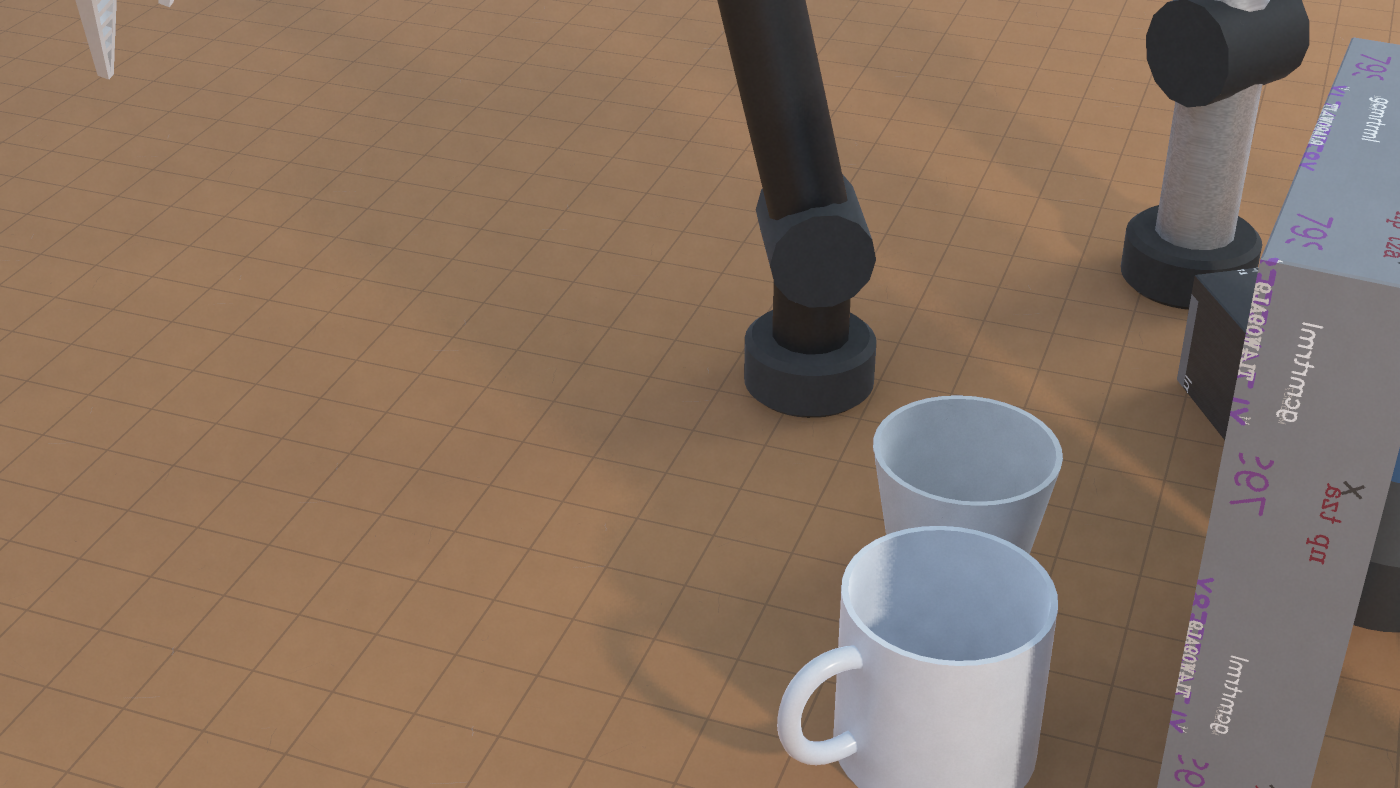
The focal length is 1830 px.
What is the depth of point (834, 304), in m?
0.999
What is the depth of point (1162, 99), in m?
1.386
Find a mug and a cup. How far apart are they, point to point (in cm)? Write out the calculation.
Mug: at (927, 699), depth: about 75.1 cm
Cup: at (966, 467), depth: about 92.8 cm
Difference across the image: about 9.7 cm
Depth difference = 92.8 - 75.1 = 17.7 cm
Straight-line distance = sqrt(difference across the image^2 + depth difference^2) = sqrt(9.7^2 + 17.7^2) = 20.2 cm
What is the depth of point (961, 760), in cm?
76.9
